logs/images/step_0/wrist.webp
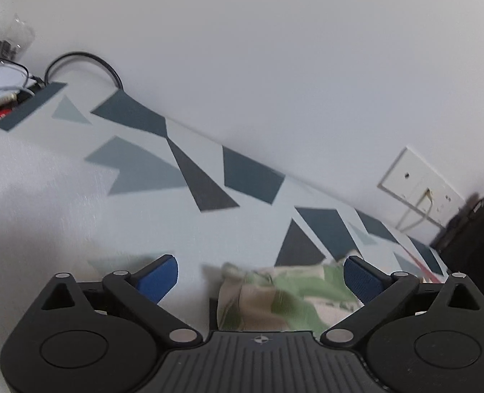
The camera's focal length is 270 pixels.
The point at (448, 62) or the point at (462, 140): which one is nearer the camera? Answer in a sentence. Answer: Of the point at (448, 62) and the point at (462, 140), the one in front from the camera's view is the point at (448, 62).
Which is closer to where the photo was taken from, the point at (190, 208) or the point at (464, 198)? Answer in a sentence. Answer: Weighing the point at (190, 208) against the point at (464, 198) for camera distance, the nearer is the point at (190, 208).
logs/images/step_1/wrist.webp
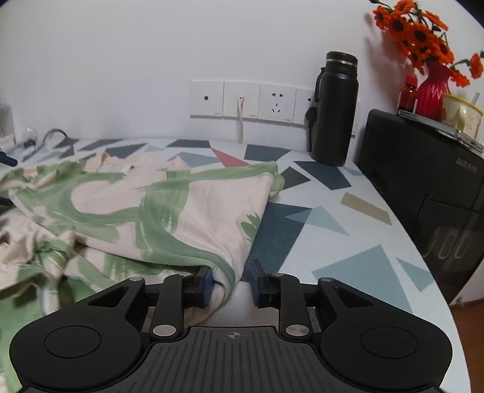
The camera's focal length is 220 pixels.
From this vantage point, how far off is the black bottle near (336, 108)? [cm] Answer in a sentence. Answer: From the lens, the black bottle near (336, 108) is about 40.4 cm away.
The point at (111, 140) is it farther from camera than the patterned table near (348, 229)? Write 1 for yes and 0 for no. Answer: 1
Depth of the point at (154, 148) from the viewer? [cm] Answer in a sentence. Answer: From the viewpoint of this photo, the point at (154, 148) is 50.3 cm away.
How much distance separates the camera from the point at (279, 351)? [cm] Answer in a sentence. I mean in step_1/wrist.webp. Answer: From where the picture was taken, the point at (279, 351) is about 5.0 cm away.
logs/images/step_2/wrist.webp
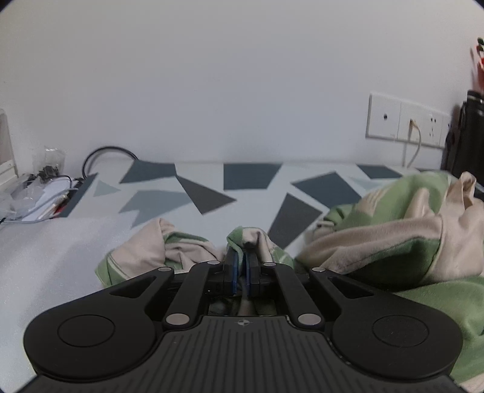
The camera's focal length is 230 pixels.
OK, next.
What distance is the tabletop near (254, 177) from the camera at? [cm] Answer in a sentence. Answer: The photo places the tabletop near (254, 177) at a depth of 35.4 cm.
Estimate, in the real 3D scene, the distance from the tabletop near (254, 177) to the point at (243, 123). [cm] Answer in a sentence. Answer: A string stretched from the tabletop near (254, 177) to the point at (243, 123) would measure 11.0 cm.
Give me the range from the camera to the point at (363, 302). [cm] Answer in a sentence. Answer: The point at (363, 302) lies at roughly 6.3 cm from the camera.
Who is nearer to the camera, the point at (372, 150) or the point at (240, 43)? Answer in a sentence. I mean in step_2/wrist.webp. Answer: In the depth comparison of the point at (372, 150) and the point at (240, 43), the closer one is the point at (240, 43).
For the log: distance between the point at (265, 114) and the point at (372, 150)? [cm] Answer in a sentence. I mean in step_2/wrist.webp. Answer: A straight line from the point at (265, 114) to the point at (372, 150) would be 24.2 cm long.
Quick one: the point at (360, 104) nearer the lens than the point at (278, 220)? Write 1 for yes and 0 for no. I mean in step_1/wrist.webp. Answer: 0
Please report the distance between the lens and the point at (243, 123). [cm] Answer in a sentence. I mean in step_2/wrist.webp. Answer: The estimated depth of the point at (243, 123) from the camera is 39.1 cm.
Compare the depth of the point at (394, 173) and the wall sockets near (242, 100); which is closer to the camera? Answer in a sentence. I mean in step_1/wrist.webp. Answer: In the depth comparison of the point at (394, 173) and the wall sockets near (242, 100), the closer one is the point at (394, 173).
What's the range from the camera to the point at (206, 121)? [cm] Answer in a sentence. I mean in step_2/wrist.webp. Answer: Measured from the camera, the point at (206, 121) is 38.7 cm away.
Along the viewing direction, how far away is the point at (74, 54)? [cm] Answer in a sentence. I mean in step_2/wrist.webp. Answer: The point at (74, 54) sits 29.6 cm from the camera.
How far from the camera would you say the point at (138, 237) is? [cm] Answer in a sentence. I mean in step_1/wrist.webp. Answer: From the lens, the point at (138, 237) is about 16.8 cm away.
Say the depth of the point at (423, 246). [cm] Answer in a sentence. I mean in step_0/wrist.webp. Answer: The distance from the camera to the point at (423, 246) is 53.1 cm.
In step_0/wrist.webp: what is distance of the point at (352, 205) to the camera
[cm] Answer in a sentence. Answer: The distance from the camera to the point at (352, 205) is 48.9 cm.
